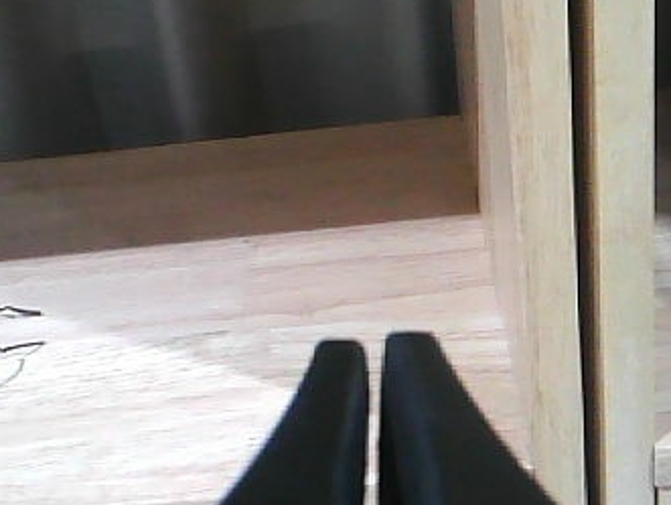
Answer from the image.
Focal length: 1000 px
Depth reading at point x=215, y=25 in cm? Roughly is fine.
66 cm

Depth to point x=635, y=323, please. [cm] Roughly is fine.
32 cm

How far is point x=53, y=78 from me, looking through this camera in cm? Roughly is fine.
68 cm

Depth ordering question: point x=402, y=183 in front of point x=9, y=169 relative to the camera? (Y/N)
Y

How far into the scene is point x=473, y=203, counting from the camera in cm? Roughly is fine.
50 cm

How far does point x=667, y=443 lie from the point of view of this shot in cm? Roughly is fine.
35 cm

